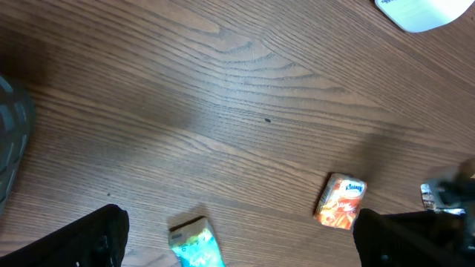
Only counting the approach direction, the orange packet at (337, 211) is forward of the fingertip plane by 18.4 cm.
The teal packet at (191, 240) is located 21.2 cm from the end effector's fingertips.
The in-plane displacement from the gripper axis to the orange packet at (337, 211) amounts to 13.9 cm to the right and 17.2 cm down.
